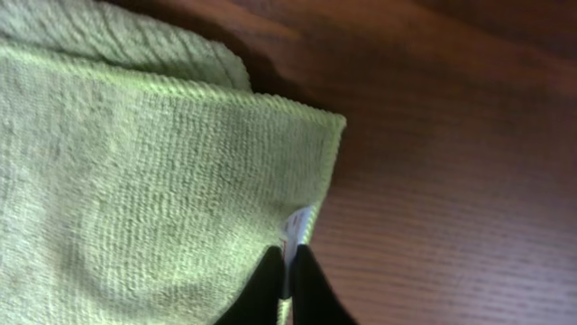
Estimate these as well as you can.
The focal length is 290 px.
Depth of the white tag at <299, 224> from the viewer? Roughly is fine. Answer: Roughly 12 centimeters
What's the z-distance of point <256, 205> from the camera? Roughly is fine. Answer: Roughly 11 centimeters
Distance between point <78, 267> and the white tag at <299, 224> please
Roughly is fine. Answer: Roughly 9 centimeters
Find the real distance, not the image one, between point <38, 227> and point <256, 205>. Roughly is fine. Answer: Roughly 9 centimeters
Point <69, 244> — depth? Roughly is fine. Answer: Roughly 12 centimeters
quick q: point <38, 227> under 6 centimeters from the cam? Answer: No
Compute the depth of point <19, 223> in camera coordinates. Roughly is fine. Answer: Roughly 11 centimeters
distance from camera to point <142, 199>? Roughly is fine. Answer: Roughly 11 centimeters
